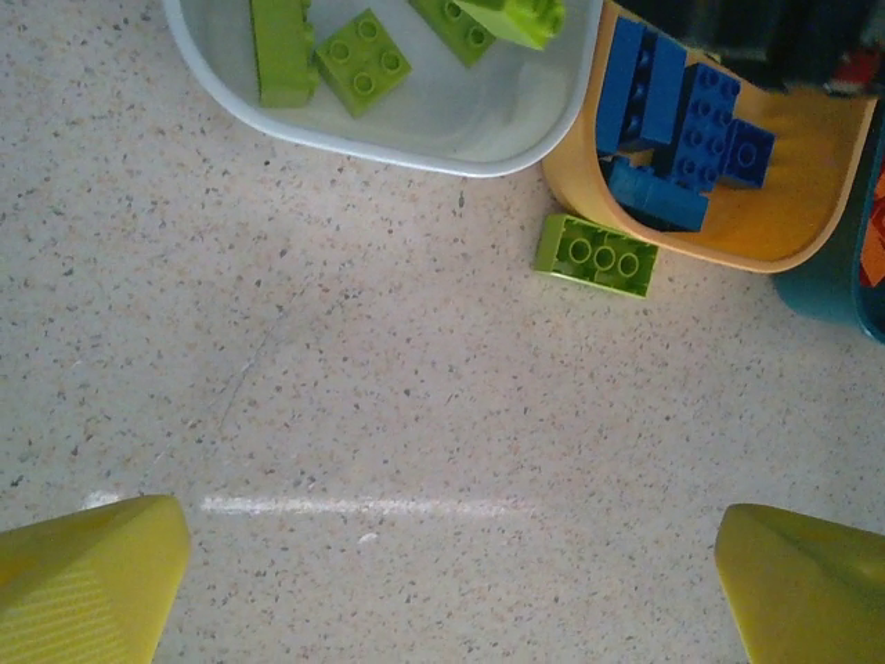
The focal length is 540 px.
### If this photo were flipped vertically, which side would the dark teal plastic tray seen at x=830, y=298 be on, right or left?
Right

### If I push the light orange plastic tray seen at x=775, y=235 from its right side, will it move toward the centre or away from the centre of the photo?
Toward the centre

